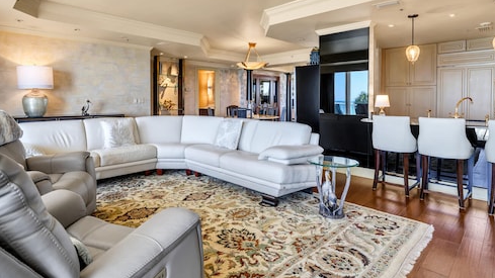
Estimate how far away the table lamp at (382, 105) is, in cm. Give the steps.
Edge pixels: (382, 94), (382, 114)
Physical size: about 30.9 cm
Apparent size = 114 - 94 = 20 px
Focal length: about 290 px
Distance from the camera = focal length * physical size / apparent size = 290 * 30.9 / 20 = 448.1 cm
